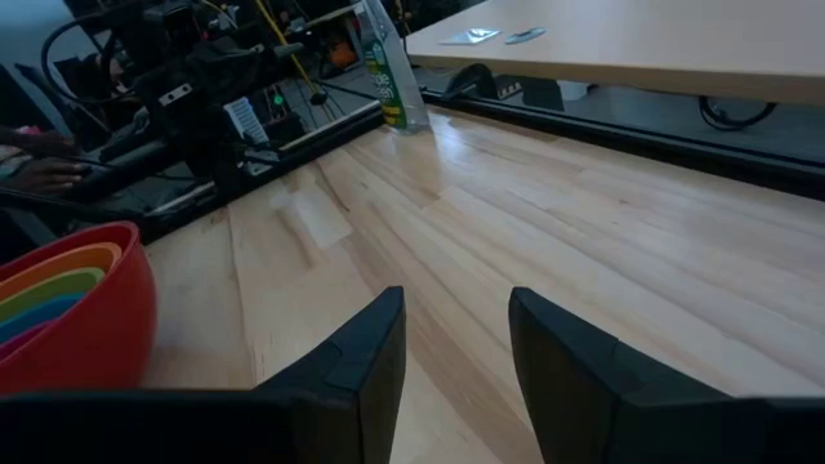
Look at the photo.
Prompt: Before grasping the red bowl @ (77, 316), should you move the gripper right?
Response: Nope

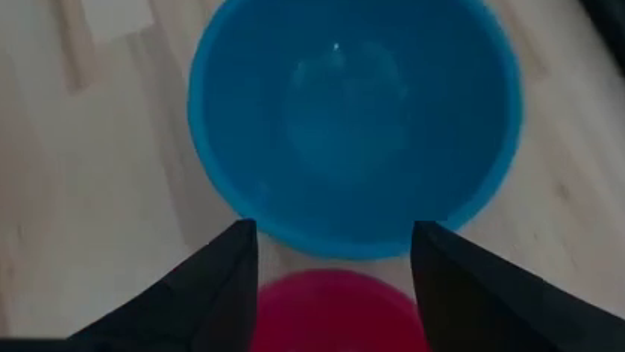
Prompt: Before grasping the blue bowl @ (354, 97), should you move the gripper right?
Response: Yep

